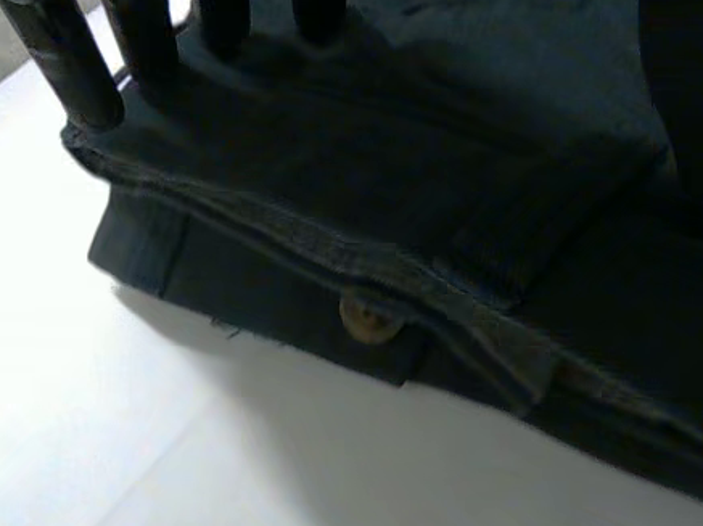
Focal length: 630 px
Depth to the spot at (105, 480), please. 17.6 cm
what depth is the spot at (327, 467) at 15.9 cm
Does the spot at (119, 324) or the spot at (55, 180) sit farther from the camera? the spot at (55, 180)
